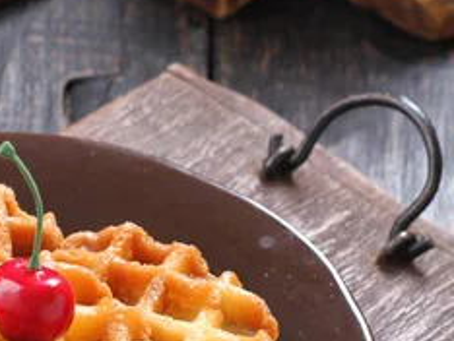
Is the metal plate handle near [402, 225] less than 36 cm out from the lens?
No
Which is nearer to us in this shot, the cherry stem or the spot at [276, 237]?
cherry stem
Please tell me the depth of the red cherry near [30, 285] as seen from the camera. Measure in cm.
70.0
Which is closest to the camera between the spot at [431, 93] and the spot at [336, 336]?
spot at [336, 336]
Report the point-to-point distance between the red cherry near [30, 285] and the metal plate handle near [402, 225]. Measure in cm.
20.0
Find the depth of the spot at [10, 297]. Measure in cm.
70.2
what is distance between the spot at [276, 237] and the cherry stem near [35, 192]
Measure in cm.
13.4
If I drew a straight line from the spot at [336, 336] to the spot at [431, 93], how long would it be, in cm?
23.0
